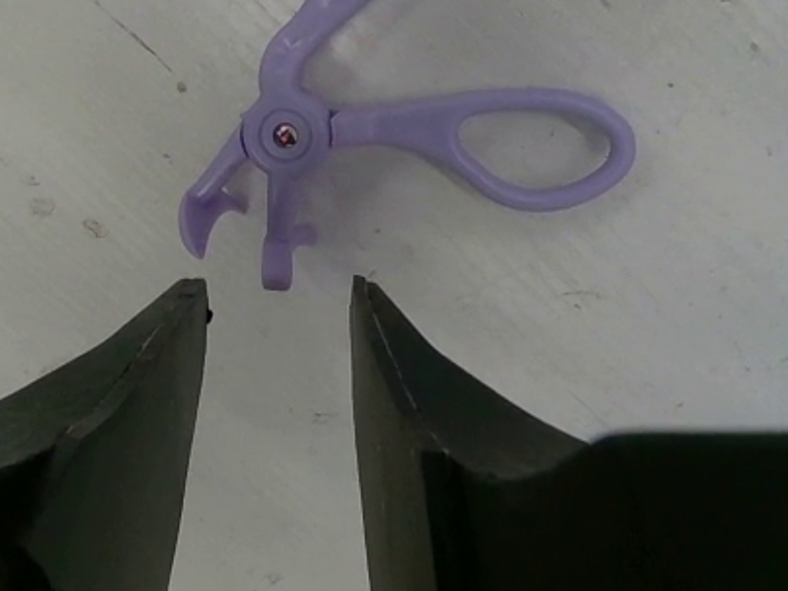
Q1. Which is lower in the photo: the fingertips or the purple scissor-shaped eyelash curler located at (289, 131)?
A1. the fingertips

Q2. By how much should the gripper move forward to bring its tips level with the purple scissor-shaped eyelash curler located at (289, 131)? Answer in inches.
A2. 1.2

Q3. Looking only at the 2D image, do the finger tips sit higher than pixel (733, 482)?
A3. yes

